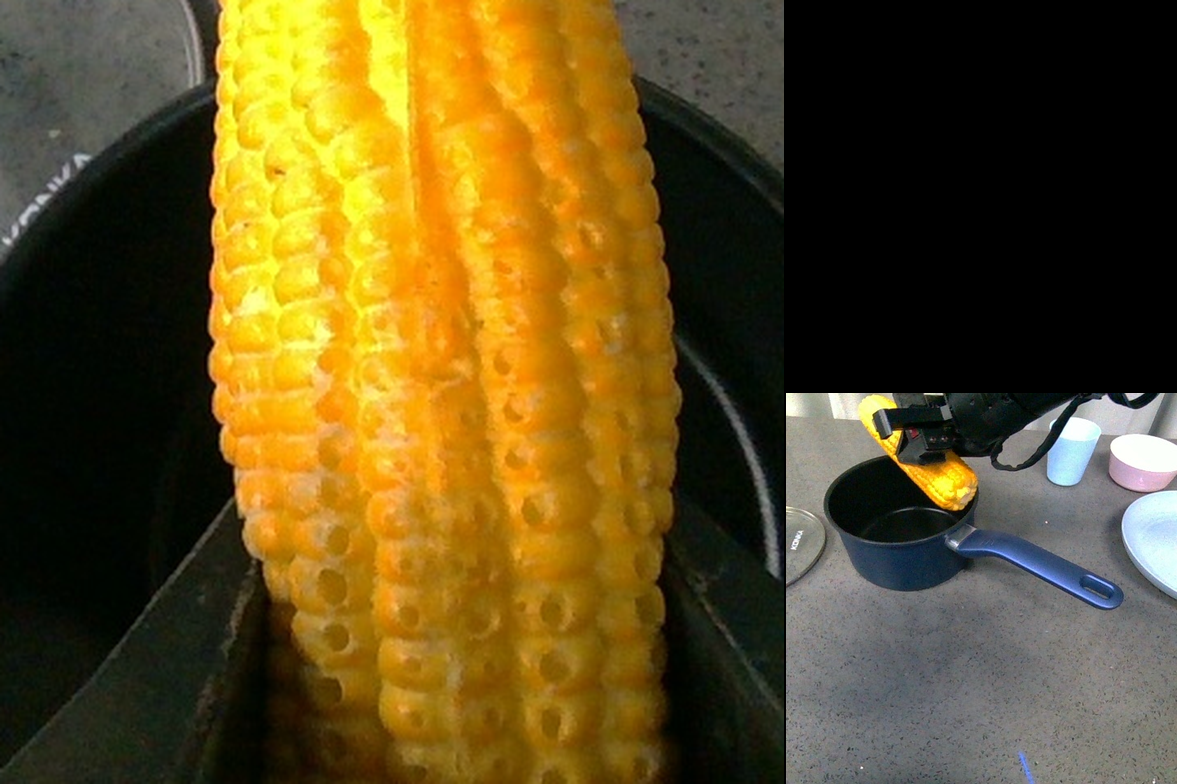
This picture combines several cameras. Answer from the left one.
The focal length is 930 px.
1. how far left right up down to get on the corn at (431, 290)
0.1 inches to the left / 1.2 inches up
